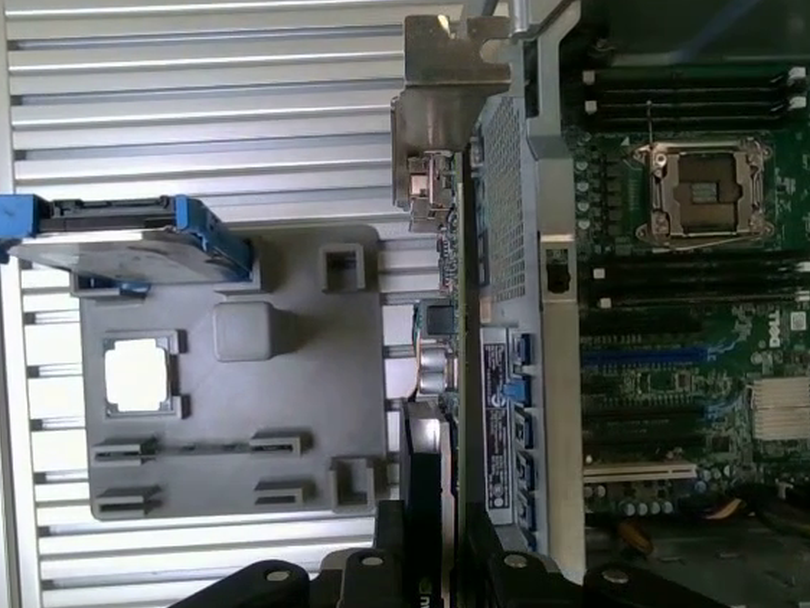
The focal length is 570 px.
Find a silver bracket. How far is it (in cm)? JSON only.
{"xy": [450, 82], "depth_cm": 13.3}
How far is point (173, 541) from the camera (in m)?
0.421
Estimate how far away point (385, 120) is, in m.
0.419
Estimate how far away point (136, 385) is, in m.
0.396
